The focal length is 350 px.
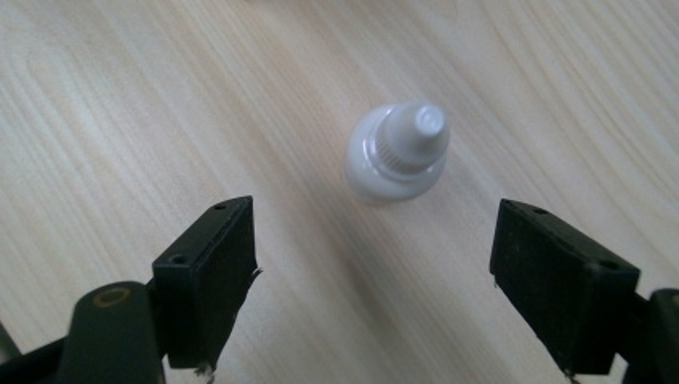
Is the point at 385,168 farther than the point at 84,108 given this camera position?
No

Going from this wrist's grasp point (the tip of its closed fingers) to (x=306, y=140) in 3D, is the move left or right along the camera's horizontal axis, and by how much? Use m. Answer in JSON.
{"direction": "left", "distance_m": 0.023}

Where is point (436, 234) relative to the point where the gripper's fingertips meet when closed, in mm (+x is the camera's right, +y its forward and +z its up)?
(35, 45, -13)

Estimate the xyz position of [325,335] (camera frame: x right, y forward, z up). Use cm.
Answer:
(-0.6, 15.2, -6.3)

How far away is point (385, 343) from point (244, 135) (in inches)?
4.38

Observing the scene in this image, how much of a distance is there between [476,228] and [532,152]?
0.04 m

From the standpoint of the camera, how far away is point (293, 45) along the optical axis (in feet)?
0.52

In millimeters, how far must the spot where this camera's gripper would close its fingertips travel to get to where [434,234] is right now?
58

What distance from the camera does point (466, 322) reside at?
0.16m

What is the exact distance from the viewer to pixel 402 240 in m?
0.16

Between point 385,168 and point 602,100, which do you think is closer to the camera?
point 385,168

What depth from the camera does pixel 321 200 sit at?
155 millimetres

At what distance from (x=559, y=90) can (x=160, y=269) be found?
18.3 cm

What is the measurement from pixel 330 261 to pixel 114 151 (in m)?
0.11

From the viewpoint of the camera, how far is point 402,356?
0.502ft

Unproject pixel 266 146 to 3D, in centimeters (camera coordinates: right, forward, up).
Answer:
(-3.2, 15.6, 2.0)

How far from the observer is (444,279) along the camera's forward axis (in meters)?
0.16

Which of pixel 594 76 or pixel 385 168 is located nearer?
pixel 385 168

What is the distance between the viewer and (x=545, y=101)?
16.5 centimetres

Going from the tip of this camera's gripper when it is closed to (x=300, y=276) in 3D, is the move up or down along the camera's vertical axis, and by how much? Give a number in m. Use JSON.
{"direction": "down", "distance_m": 0.030}

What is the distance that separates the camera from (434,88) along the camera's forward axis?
0.531 ft

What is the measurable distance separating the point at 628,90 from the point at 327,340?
0.18 meters

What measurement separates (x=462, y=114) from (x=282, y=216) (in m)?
0.10

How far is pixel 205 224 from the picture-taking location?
81 millimetres

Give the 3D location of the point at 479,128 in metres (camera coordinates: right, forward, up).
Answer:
(0.066, 0.162, 0.029)
